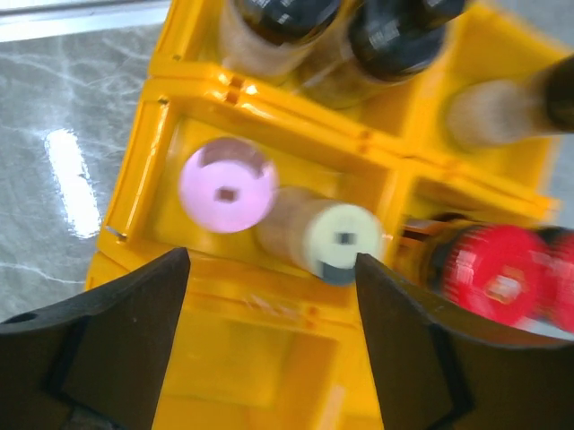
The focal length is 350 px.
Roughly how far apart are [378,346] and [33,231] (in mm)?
254

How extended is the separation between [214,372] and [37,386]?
0.254 metres

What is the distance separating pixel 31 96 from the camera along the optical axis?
0.793 ft

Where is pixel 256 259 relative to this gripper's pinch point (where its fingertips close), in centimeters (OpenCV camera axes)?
(-1.9, 1.7, 14.3)

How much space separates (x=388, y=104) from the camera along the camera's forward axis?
26.0 cm

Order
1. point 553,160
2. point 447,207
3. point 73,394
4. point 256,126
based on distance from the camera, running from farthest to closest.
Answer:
point 553,160 > point 447,207 > point 256,126 > point 73,394

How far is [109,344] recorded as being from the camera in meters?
0.084

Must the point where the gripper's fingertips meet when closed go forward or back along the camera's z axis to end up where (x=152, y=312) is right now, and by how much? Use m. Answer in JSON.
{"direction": "back", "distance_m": 0.039}

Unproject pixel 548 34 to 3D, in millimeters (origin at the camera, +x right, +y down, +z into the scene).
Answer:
(268, -187, 355)

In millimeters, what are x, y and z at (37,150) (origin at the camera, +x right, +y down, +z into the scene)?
(-176, -48, 245)

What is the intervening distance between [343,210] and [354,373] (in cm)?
12.3

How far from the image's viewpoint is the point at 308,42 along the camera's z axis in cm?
19.2

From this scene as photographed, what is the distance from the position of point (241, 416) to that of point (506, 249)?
23.7cm

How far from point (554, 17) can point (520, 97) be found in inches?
7.25

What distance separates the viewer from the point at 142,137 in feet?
0.744

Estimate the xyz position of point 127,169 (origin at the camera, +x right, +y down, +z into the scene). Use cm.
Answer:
(-10.4, -3.1, 22.9)

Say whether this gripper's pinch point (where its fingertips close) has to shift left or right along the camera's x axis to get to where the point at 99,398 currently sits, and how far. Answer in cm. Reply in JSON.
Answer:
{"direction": "left", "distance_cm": 3.7}

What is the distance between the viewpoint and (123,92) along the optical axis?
0.256 metres

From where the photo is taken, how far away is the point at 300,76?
284 millimetres

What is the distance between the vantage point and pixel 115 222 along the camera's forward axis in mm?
228

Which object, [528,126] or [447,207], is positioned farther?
[447,207]

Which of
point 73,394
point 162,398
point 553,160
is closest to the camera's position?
point 73,394

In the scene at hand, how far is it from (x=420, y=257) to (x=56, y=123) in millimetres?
266

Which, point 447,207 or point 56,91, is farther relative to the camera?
point 447,207

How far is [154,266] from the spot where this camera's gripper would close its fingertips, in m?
0.049

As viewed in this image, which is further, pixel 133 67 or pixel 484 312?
pixel 133 67

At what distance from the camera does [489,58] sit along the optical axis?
11.20 inches
